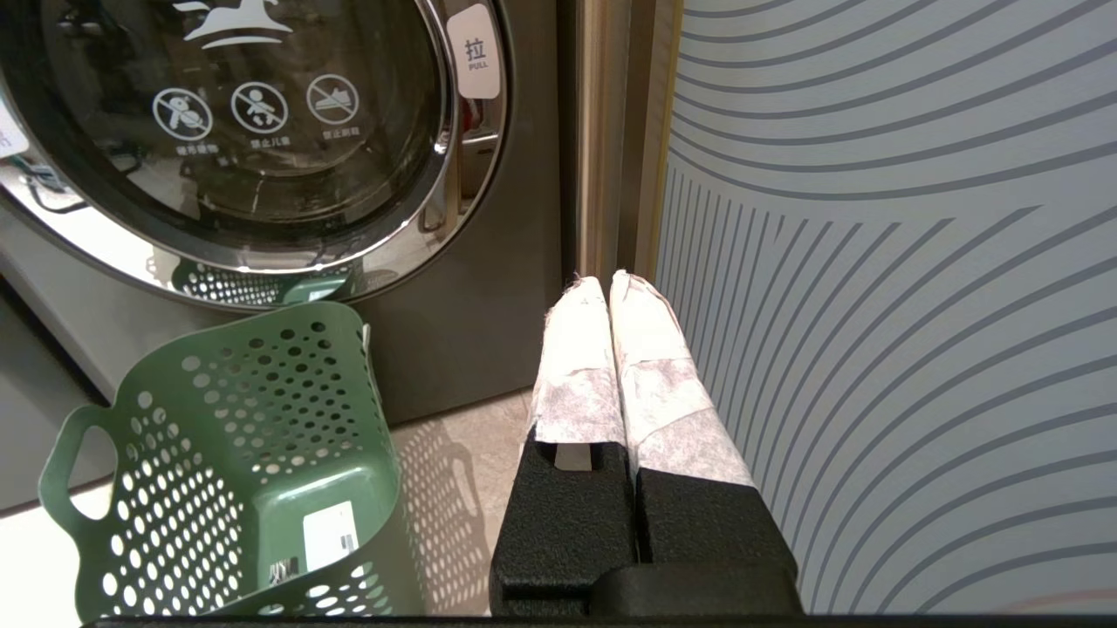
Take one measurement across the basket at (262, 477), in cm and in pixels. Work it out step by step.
Real size ~ 43.9 cm
Endpoints: (51, 516), (394, 453)
Apparent size = sqrt((394 - 51)**2 + (516 - 453)**2) = 349 px
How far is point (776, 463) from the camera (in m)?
0.33
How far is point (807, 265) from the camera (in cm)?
26.3
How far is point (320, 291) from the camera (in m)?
0.73
